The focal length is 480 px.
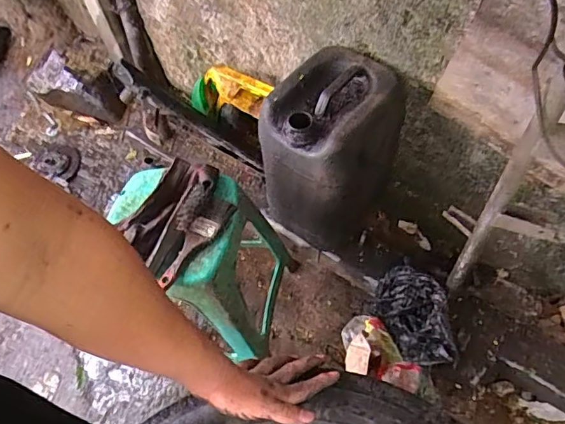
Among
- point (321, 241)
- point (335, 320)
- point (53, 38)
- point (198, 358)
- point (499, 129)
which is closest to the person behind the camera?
point (198, 358)

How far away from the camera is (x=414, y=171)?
3.865 ft

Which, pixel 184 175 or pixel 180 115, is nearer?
pixel 184 175

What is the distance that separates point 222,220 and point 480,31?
0.557m

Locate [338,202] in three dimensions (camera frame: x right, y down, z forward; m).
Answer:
(0.120, -0.021, 1.019)

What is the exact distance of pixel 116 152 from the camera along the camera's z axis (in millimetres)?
1633

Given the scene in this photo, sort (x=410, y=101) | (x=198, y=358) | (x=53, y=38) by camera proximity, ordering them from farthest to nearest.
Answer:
1. (x=53, y=38)
2. (x=410, y=101)
3. (x=198, y=358)

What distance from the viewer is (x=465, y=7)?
783 mm

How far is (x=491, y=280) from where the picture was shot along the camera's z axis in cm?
123.5

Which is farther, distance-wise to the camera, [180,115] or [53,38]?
[53,38]

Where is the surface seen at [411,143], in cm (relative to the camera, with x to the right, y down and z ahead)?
(30.3, -16.1, 111.0)

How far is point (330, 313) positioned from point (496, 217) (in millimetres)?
562

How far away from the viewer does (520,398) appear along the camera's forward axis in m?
1.083

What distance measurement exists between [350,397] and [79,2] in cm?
152.3

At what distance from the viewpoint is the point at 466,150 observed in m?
1.020

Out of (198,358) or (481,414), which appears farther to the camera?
(481,414)

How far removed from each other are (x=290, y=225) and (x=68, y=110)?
3.032 ft

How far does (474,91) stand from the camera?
89.3 centimetres

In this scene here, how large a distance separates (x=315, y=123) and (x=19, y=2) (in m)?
1.232

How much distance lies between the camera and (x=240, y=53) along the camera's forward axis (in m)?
1.266

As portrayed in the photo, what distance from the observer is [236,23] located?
1170 millimetres

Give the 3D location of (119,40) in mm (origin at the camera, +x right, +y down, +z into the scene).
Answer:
(-456, -482, 1364)

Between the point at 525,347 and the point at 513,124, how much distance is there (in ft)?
1.638
